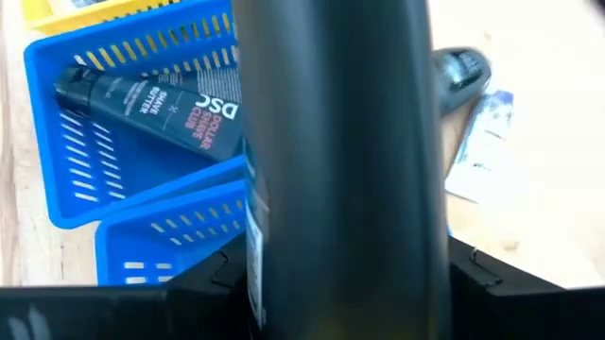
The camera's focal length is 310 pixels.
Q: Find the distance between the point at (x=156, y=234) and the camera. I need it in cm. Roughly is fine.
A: Depth: 15 centimeters.
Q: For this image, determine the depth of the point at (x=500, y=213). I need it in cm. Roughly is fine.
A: Roughly 20 centimeters.
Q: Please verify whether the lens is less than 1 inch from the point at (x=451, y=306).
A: nope
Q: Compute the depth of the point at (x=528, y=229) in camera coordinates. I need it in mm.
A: I'd say 199 millimeters.
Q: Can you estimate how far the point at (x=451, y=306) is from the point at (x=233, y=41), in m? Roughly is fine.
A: It's about 0.20 meters.
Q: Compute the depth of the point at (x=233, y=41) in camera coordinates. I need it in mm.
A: 212 millimeters, roughly.
